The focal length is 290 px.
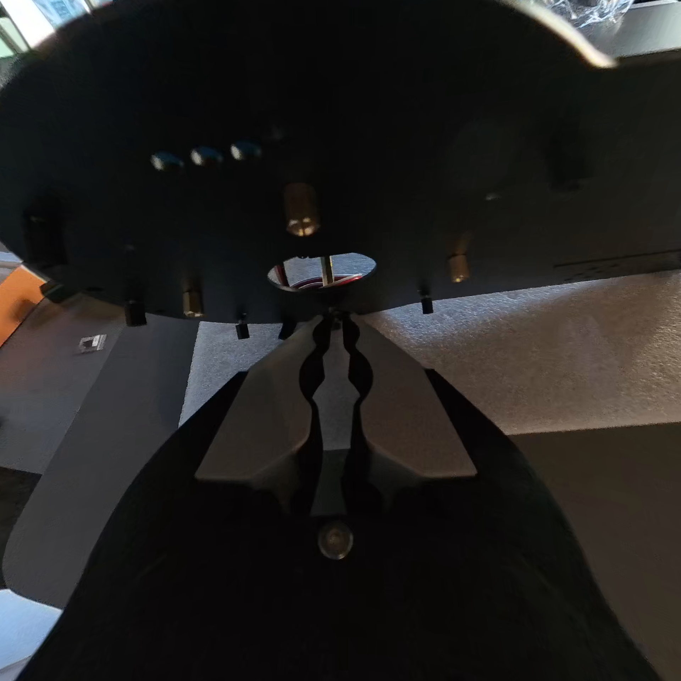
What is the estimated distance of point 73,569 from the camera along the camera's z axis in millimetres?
141

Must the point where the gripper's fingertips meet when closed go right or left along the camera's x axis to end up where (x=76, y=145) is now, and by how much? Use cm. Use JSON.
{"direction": "left", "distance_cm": 3.8}

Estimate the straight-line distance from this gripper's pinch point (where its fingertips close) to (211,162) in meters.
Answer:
0.108

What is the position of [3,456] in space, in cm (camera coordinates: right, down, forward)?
(-66.8, 23.0, 56.6)

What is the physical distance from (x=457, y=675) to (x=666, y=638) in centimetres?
13.5

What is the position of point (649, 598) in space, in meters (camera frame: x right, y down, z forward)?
(0.115, 0.096, 0.106)

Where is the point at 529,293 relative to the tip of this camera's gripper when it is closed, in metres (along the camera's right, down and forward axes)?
(0.114, -0.015, 0.017)

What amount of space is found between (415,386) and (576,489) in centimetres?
10.0

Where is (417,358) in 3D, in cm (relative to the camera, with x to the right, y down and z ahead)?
(4.4, 1.0, 16.2)

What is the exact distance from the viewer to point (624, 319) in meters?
0.154

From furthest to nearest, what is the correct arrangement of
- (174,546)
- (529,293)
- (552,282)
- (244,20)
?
1. (529,293)
2. (552,282)
3. (174,546)
4. (244,20)

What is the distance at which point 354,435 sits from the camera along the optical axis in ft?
0.248

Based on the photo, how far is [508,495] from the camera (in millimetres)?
60

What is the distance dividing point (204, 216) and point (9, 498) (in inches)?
77.85

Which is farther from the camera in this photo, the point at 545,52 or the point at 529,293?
the point at 529,293

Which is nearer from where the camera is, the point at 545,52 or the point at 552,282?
the point at 545,52

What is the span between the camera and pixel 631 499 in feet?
0.394

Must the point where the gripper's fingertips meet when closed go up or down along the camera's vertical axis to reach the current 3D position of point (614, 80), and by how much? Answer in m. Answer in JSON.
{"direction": "up", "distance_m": 0.025}

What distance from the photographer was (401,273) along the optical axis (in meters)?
0.111

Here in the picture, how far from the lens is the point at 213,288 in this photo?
0.101 meters

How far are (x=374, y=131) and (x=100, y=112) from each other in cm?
3.9

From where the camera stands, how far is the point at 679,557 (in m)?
0.110

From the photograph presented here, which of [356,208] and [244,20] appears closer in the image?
[244,20]

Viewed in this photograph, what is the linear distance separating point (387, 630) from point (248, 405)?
58mm

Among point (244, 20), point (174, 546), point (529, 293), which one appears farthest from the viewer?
point (529, 293)

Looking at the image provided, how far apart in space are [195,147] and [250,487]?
0.065 m

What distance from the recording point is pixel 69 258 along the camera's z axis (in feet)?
0.232
